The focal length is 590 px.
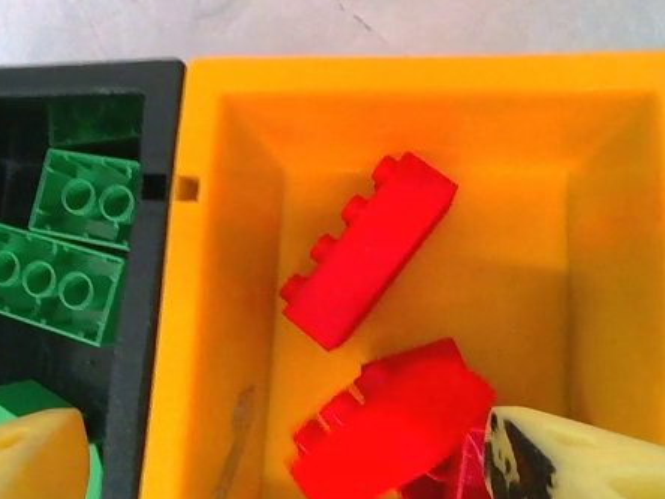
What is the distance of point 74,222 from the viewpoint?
208mm

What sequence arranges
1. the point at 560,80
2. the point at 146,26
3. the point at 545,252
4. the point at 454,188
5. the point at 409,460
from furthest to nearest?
the point at 146,26 → the point at 545,252 → the point at 454,188 → the point at 409,460 → the point at 560,80

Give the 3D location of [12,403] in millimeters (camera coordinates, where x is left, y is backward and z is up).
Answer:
(112, -198, -54)

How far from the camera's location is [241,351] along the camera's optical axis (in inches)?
6.85

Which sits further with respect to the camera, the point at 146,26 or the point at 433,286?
the point at 146,26

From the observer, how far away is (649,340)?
0.137 meters

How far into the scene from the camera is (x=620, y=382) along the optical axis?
0.154m

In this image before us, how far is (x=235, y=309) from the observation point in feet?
0.542

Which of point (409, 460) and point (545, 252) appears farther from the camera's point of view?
point (545, 252)

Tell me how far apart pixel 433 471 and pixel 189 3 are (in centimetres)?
19.8

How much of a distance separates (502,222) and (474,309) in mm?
31

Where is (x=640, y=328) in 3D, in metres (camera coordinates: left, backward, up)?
(-0.070, -0.142, -0.018)

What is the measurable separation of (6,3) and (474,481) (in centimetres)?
26.8

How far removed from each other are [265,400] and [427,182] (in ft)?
0.303

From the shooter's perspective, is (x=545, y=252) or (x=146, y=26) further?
(x=146, y=26)

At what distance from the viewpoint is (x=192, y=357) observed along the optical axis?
13.9cm

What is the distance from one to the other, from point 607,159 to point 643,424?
0.067 metres

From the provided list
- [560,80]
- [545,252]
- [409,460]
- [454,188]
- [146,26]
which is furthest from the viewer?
[146,26]

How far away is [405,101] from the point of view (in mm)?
144

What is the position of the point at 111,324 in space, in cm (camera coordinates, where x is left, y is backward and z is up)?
(7.7, -20.1, -2.6)

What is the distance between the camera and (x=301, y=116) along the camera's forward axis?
156 millimetres

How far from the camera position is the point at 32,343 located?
22.7cm

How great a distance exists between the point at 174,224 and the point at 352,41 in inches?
4.75
